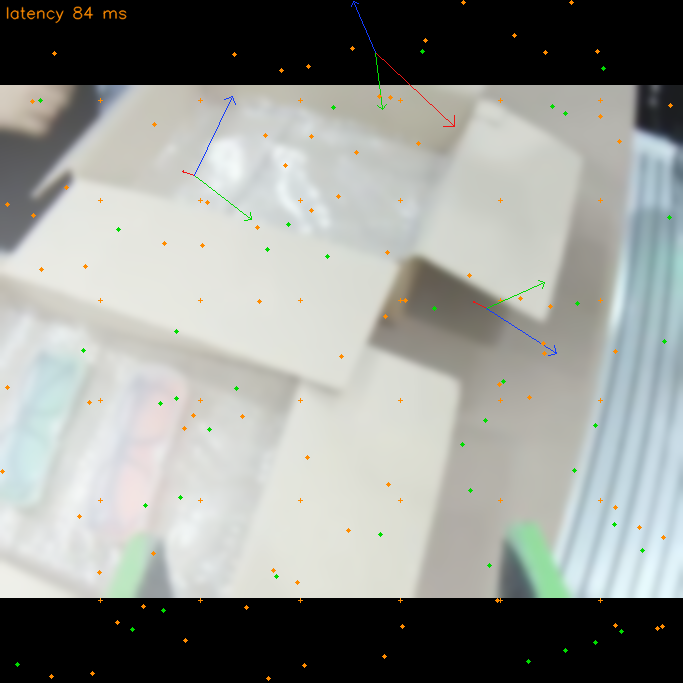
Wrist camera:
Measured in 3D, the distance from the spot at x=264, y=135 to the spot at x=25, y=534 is 20.6 inches.
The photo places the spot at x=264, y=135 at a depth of 27.6 inches.
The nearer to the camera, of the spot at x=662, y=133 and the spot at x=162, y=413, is the spot at x=162, y=413.
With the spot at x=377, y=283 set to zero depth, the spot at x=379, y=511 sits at -3.3 inches.
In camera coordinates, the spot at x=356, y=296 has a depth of 18.8 inches.
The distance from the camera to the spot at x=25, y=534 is 18.5 inches.
